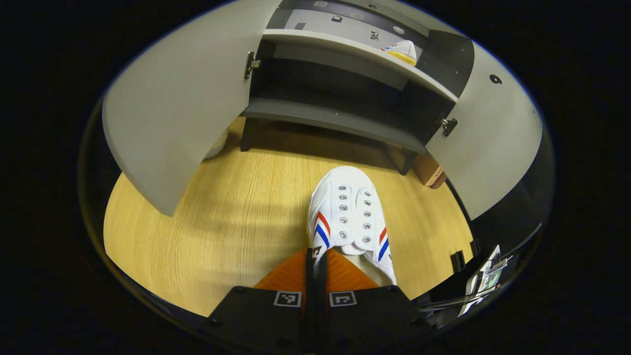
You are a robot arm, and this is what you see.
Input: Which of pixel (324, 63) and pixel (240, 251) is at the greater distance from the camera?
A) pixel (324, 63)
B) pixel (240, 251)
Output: A
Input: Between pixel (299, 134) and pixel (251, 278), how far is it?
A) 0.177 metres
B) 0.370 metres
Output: B
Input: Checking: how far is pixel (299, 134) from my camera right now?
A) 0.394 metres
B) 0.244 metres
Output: A
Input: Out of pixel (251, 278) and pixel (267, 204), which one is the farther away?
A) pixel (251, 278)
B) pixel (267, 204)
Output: B
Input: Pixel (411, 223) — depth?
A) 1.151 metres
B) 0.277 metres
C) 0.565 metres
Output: B
